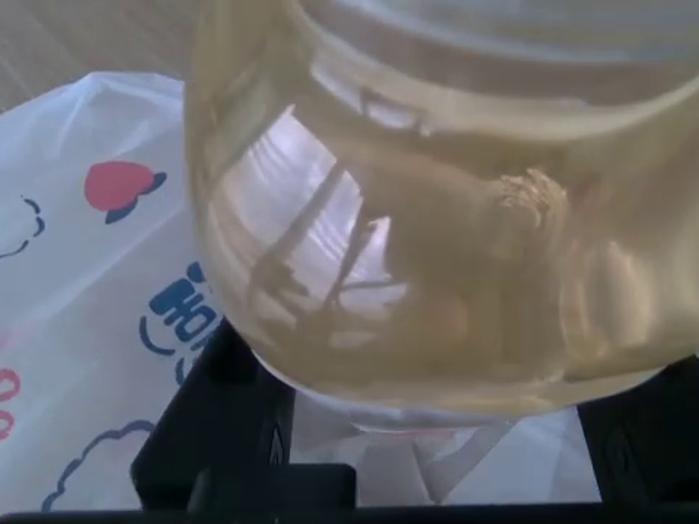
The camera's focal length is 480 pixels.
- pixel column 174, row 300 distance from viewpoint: 19 cm.
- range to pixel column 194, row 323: 18 cm.
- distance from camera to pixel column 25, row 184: 16 cm.
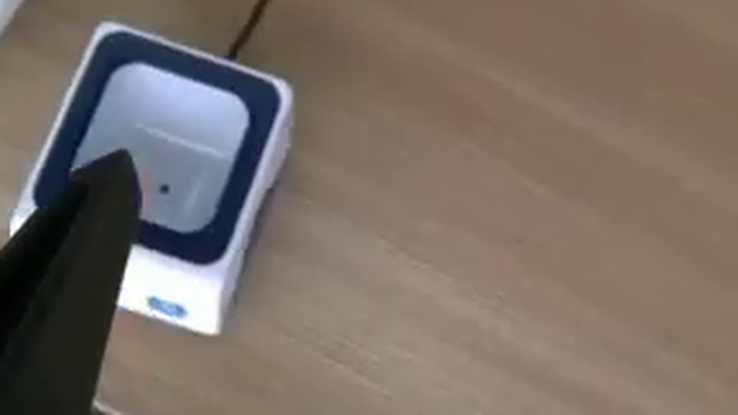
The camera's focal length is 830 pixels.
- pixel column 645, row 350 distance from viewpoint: 44 cm.
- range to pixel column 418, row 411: 41 cm.
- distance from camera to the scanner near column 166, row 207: 36 cm.
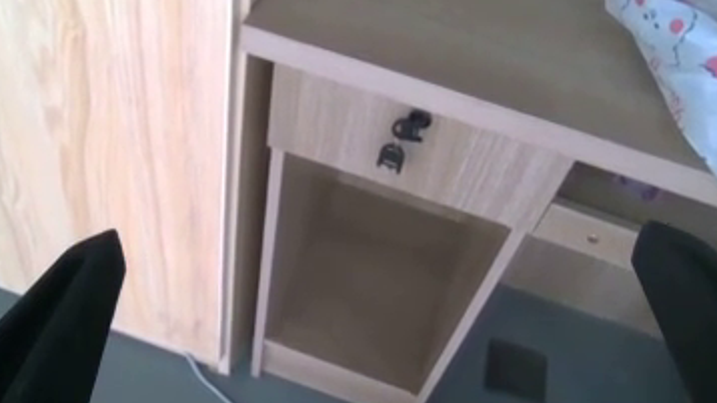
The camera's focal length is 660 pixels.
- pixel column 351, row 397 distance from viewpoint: 104 cm.
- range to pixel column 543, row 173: 63 cm.
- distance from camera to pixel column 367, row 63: 58 cm.
